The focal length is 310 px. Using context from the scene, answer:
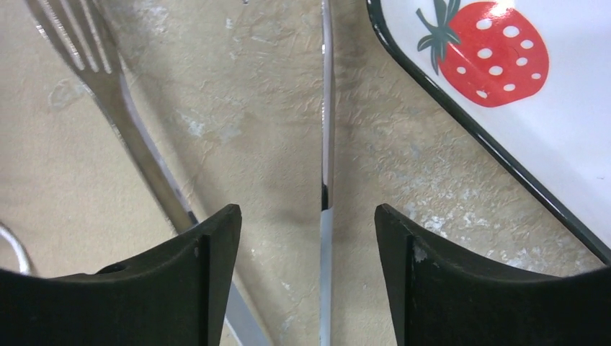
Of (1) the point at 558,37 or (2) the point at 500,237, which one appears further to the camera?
(2) the point at 500,237

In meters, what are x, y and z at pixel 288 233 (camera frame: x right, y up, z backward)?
(-0.013, -0.032, -0.175)

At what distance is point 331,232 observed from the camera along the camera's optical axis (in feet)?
0.561

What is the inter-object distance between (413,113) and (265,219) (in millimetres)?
97

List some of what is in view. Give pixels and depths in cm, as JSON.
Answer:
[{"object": "fork", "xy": [108, 72], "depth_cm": 17.1}, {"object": "tray", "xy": [461, 122], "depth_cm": 13.5}, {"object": "knife", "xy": [326, 144], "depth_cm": 16.3}]

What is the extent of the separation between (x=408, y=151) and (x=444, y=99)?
3.2cm

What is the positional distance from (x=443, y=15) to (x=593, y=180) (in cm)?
10.4

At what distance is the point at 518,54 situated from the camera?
0.139 m

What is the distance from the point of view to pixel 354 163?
0.533 ft

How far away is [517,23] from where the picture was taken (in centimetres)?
13.7

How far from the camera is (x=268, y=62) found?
15.9cm

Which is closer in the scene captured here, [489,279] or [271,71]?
[489,279]

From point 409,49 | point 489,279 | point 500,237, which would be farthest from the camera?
point 500,237

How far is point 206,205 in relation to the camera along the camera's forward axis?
0.587 feet

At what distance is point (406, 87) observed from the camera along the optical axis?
15.2cm

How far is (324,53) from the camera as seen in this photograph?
0.506 feet

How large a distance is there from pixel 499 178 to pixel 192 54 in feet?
0.557

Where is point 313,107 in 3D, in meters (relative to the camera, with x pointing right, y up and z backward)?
(0.001, 0.036, -0.160)
